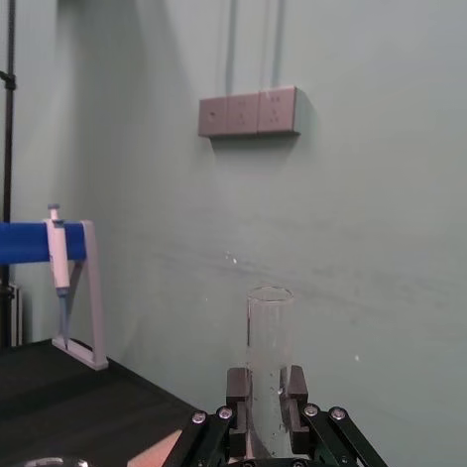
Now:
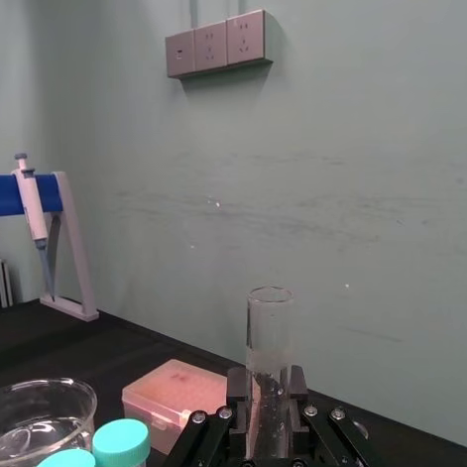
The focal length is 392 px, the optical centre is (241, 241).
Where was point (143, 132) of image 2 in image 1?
[169, 182]
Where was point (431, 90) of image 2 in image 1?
[452, 179]
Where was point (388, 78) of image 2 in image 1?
[410, 163]
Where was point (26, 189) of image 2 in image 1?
[54, 239]
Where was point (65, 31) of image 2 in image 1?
[107, 81]
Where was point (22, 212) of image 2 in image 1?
[47, 260]
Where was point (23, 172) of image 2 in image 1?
[54, 222]
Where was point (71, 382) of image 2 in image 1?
[86, 466]
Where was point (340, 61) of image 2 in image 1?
[365, 141]
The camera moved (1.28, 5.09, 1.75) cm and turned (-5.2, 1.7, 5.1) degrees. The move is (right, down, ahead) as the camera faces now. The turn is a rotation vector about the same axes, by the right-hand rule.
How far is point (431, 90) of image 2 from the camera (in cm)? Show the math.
Match in image 1: (452, 179)
Lens distortion: small
Corrected for the turn = (452, 179) rotated by (5.2, -1.7, -5.1) degrees = (433, 125)
Parallax in y = 125 - 90 = 35 px
Pixels from centre = 125 - 241 = -116 px
Depth = (focal length * move down - pixels from centre * move ahead) / parallax = (392 * 5.09 - (-116) * 1.75) / 35 = (1995.28 - (-203)) / 35 = 2198.28 / 35 = 62.8 cm
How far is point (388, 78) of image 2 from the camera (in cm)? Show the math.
Match in image 1: (410, 163)
Lens distortion: small
Corrected for the turn = (410, 163) rotated by (5.2, -1.7, -5.1) degrees = (391, 112)
Parallax in y = 112 - 78 = 34 px
Pixels from centre = 112 - 241 = -129 px
Depth = (focal length * move down - pixels from centre * move ahead) / parallax = (392 * 5.09 - (-129) * 1.75) / 34 = (1995.28 - (-225.75)) / 34 = 2221.03 / 34 = 65.3 cm
